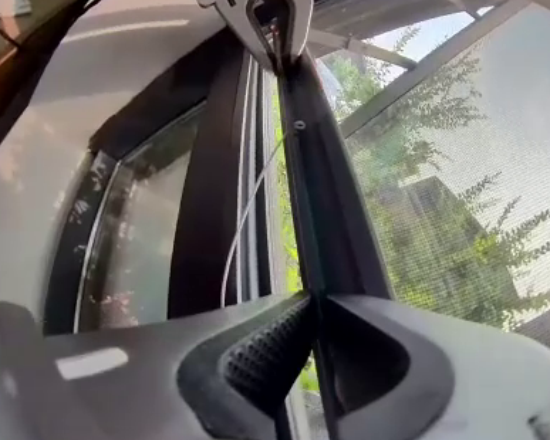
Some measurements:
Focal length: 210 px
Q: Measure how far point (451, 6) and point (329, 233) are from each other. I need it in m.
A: approx. 0.609 m
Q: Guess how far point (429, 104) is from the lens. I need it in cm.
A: approx. 38.4 cm
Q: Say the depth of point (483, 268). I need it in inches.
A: approx. 11.0 in
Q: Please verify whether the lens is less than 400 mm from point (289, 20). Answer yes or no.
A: yes
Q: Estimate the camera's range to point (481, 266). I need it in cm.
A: approx. 28.4 cm
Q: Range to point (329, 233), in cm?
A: approx. 12.2 cm
